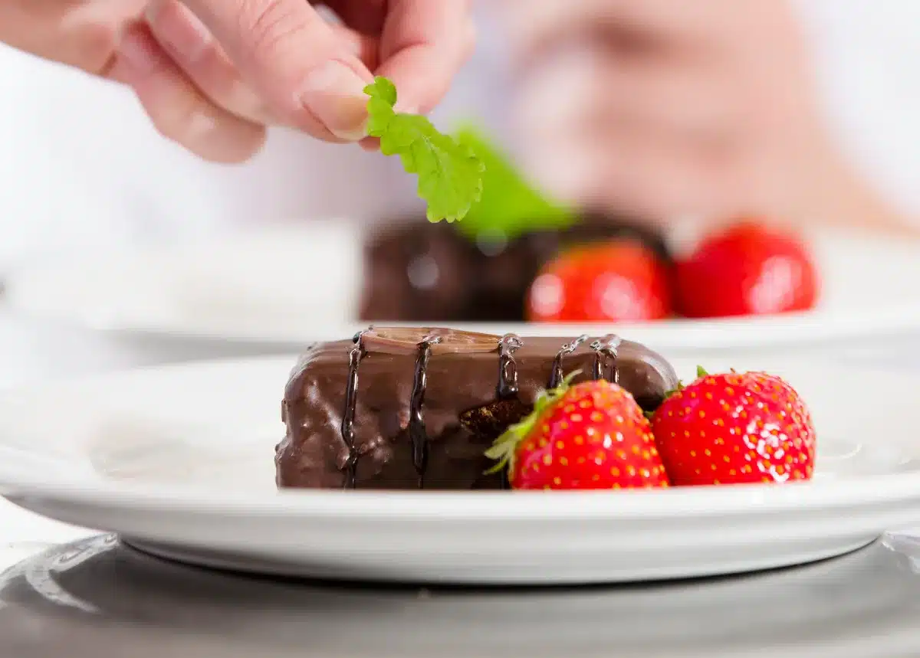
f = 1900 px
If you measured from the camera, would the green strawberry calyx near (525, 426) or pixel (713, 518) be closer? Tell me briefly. Pixel (713, 518) is closer to the camera.
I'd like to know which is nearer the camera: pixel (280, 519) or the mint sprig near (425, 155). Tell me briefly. Pixel (280, 519) is closest.
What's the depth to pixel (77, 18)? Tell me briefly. The depth is 482 millimetres.
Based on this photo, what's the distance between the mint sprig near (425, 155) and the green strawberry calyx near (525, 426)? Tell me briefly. Best guess: 61 millimetres.
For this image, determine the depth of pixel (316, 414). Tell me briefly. The camera is 421 millimetres from pixel (316, 414).
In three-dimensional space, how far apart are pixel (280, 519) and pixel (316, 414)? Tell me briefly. Around 98 millimetres.
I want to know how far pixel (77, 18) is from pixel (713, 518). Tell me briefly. Straight line: 237 millimetres.
